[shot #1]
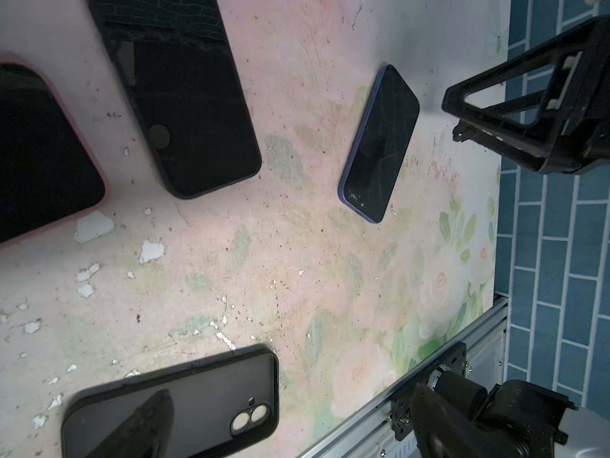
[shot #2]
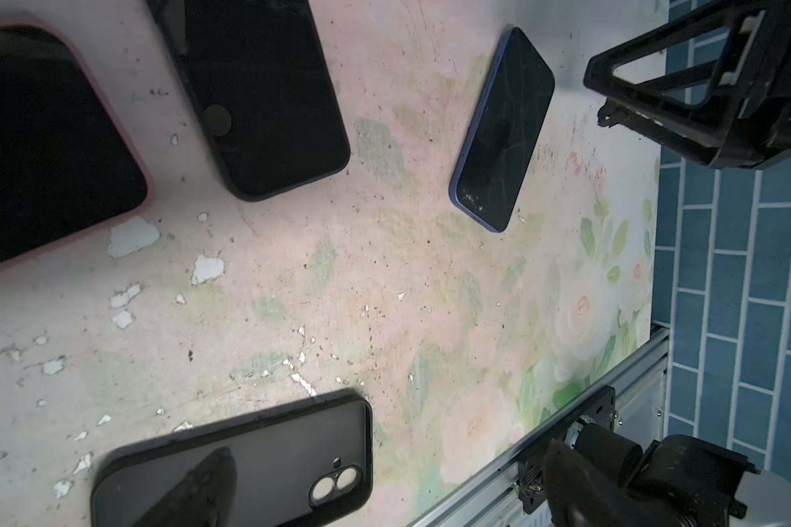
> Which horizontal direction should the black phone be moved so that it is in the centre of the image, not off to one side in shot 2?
right
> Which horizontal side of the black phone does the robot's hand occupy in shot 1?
right
